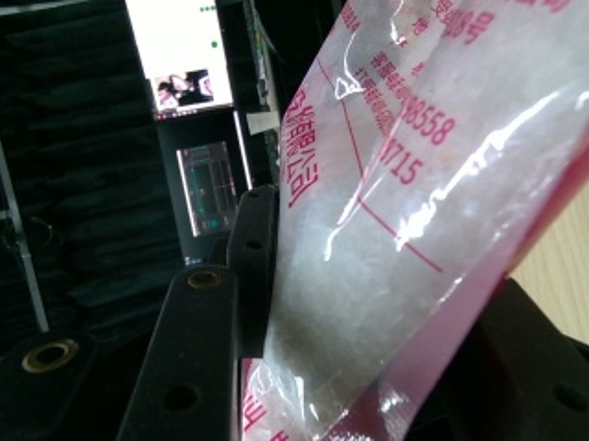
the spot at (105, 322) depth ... 2.5 metres
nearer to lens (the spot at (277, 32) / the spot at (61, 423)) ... the spot at (61, 423)
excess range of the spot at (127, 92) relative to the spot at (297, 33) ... 1.2 metres
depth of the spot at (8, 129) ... 2.4 metres
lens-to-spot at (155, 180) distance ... 2.4 metres
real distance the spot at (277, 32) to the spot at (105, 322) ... 2.1 metres
